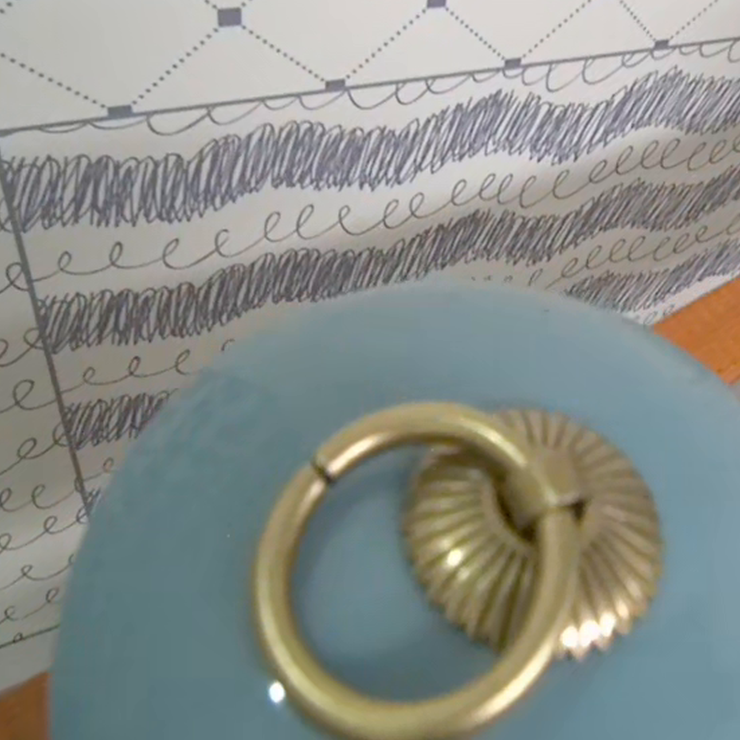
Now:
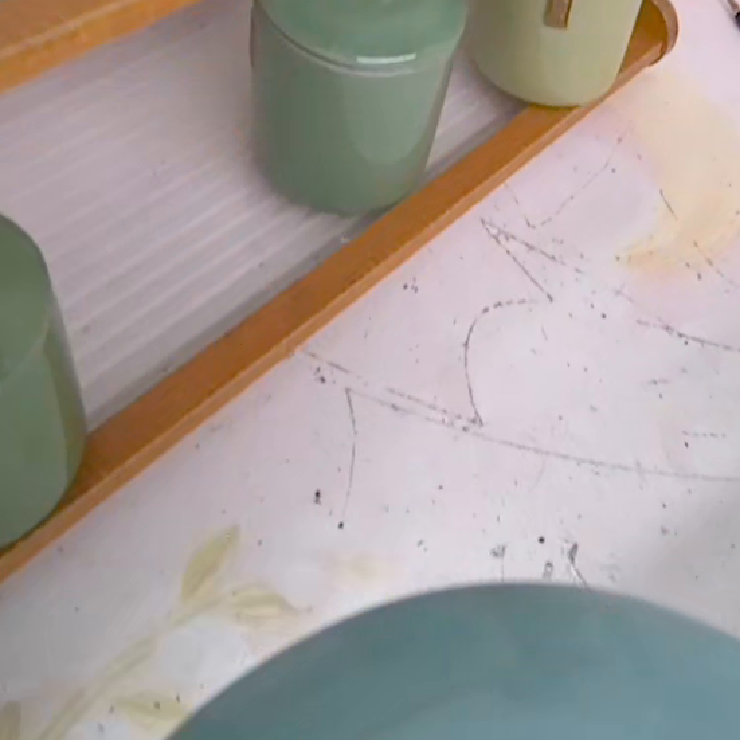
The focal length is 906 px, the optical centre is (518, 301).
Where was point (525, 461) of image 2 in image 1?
out of view
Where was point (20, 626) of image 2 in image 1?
out of view
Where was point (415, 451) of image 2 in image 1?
out of view
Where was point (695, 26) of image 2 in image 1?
out of view
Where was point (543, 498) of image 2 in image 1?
out of view
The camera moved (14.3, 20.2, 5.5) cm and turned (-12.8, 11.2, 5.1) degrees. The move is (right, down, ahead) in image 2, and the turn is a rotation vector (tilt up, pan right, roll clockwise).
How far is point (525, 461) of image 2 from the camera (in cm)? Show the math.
Match in image 1: out of view, so can't triangulate
Depth by eye ~ 37.2 cm
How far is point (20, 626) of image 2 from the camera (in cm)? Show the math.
Match in image 1: out of view, so can't triangulate
Depth by eye ~ 29.0 cm
